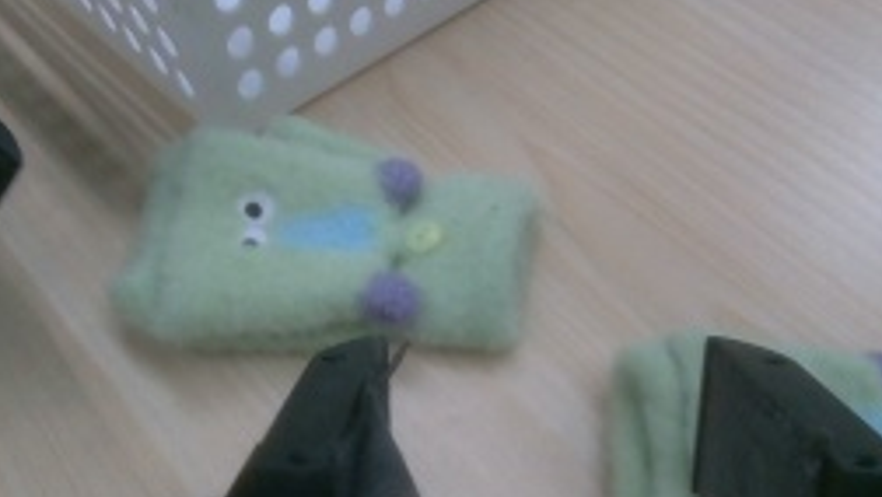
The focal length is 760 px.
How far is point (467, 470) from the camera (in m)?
0.196
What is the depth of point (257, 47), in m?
0.228
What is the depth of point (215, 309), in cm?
20.4
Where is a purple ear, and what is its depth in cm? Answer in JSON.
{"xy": [400, 176], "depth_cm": 22.1}
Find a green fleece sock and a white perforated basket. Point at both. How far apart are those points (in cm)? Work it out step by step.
Green fleece sock: at (309, 246), depth ≈ 21.0 cm
White perforated basket: at (250, 8), depth ≈ 21.6 cm
Difference across the image ≈ 7.2 cm
Depth difference = 21.6 - 21.0 = 0.6 cm
Total distance = sqrt(difference across the image^2 + depth difference^2) = sqrt(7.2^2 + 0.6^2) = 7.2 cm
